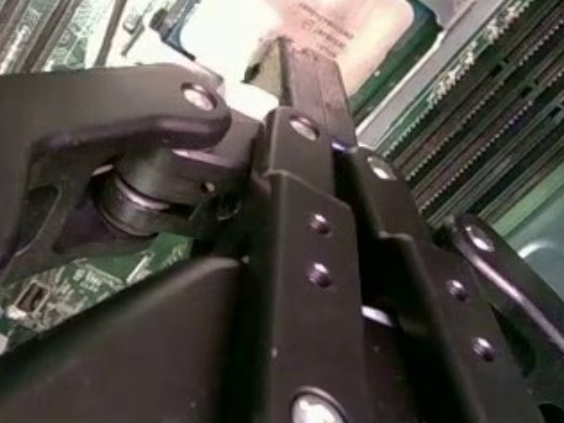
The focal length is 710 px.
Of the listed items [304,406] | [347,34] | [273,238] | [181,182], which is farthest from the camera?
[347,34]

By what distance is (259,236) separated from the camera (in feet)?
0.307

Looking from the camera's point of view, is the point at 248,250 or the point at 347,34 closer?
the point at 248,250

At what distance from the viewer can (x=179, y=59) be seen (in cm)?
16.6

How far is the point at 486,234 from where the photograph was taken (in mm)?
131

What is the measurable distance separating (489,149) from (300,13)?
0.217 ft

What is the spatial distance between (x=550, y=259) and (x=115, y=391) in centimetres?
15.5

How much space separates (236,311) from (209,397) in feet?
0.044

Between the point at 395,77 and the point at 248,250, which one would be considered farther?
the point at 395,77

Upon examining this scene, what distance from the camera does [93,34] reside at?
6.53 inches

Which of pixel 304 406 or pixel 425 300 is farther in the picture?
pixel 425 300

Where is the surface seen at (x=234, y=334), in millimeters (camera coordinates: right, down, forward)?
(-5, 14, 82)

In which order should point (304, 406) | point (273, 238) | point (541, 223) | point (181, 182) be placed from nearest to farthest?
1. point (304, 406)
2. point (273, 238)
3. point (181, 182)
4. point (541, 223)

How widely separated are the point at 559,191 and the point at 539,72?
3.9 centimetres

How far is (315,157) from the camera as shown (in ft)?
0.387

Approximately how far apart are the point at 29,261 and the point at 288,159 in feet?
0.137

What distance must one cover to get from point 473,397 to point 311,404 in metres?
0.022

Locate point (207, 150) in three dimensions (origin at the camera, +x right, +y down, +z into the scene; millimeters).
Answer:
(-12, -10, 114)

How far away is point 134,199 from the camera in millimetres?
111

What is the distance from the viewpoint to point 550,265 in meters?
0.196

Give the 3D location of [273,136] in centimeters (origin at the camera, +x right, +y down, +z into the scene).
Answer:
(-0.1, -1.3, 11.7)

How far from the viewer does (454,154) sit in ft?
0.625

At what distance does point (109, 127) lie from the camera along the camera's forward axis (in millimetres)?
97
